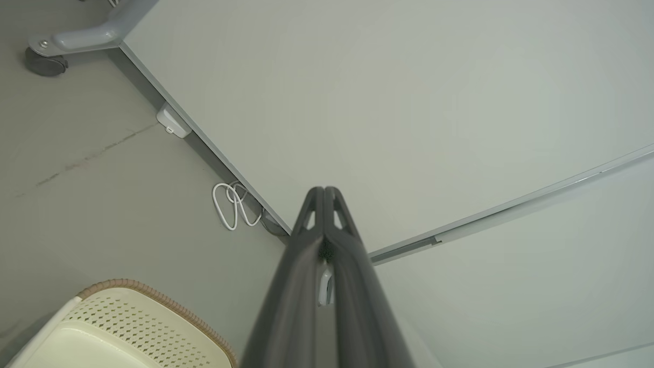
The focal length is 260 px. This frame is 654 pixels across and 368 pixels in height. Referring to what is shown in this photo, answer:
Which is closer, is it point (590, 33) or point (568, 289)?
point (590, 33)

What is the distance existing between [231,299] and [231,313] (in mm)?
35

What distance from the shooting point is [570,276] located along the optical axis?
938 mm

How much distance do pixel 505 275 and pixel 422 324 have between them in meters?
0.43

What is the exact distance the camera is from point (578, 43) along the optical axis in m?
0.55

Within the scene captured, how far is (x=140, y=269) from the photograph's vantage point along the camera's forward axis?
526mm

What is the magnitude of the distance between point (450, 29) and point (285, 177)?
57.0cm

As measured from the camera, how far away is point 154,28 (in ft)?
1.98

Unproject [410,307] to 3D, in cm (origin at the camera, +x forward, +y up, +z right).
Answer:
(111.1, -52.2, 35.4)

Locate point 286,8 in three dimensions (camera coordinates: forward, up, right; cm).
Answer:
(56.1, 38.7, -8.9)

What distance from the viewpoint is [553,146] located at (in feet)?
2.24

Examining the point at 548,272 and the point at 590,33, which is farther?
the point at 548,272

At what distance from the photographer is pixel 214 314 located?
2.054ft

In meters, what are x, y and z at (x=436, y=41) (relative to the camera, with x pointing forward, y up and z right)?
(0.573, 0.323, 0.247)

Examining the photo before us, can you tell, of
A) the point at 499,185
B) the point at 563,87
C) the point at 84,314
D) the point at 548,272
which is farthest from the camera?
the point at 548,272

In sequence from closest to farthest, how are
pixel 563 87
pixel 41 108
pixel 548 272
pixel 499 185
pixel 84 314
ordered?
pixel 84 314, pixel 41 108, pixel 563 87, pixel 499 185, pixel 548 272

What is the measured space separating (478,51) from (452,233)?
1.854 ft

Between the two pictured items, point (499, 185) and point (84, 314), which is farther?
point (499, 185)

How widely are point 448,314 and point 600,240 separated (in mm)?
614

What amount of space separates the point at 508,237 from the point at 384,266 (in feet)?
1.42

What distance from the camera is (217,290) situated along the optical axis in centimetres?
66.1

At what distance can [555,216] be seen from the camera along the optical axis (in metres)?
0.80

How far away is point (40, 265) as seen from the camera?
1.297ft
